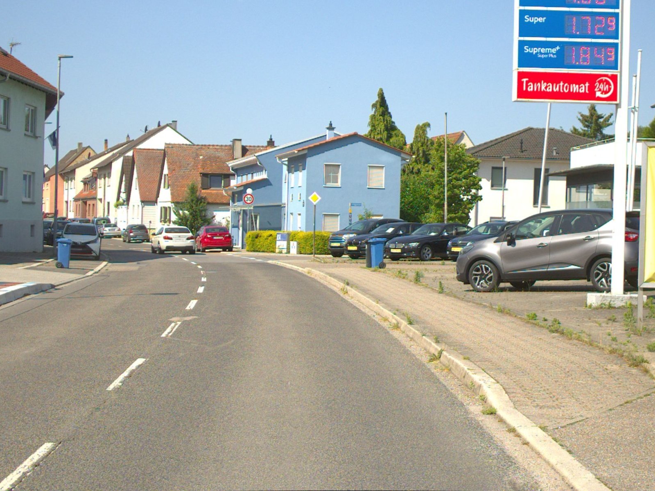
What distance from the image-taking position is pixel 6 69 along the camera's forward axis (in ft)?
179

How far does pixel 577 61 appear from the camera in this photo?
2139cm

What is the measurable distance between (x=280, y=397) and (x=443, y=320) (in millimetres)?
8012

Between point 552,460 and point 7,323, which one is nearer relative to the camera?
point 552,460

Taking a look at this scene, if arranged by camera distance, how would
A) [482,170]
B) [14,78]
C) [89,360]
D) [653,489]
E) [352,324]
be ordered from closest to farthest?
[653,489], [89,360], [352,324], [14,78], [482,170]

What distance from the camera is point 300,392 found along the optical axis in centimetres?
1240

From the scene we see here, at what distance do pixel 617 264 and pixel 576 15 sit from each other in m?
6.12

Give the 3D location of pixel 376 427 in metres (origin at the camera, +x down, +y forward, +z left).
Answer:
(1.35, 10.46, -0.37)

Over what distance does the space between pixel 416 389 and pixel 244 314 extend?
1000 cm

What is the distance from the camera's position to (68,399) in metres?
11.9

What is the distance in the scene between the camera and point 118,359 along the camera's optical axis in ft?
49.7

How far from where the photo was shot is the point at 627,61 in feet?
70.2

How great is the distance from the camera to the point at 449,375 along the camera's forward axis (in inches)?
545

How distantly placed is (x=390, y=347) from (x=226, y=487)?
897 cm

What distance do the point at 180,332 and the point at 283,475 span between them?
10.6 metres

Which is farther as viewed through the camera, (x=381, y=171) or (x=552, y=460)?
(x=381, y=171)

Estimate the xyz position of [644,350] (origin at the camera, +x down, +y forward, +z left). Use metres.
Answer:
(1.05, 14.03, -3.18)

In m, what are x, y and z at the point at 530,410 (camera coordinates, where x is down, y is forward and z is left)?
(1.30, 11.15, -1.62)

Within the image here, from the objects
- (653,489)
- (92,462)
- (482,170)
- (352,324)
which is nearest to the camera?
(653,489)

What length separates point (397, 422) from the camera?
35.3ft

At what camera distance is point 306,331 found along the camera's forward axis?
19.3 metres

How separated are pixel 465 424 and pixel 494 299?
13446 millimetres

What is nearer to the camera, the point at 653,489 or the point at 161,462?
the point at 653,489
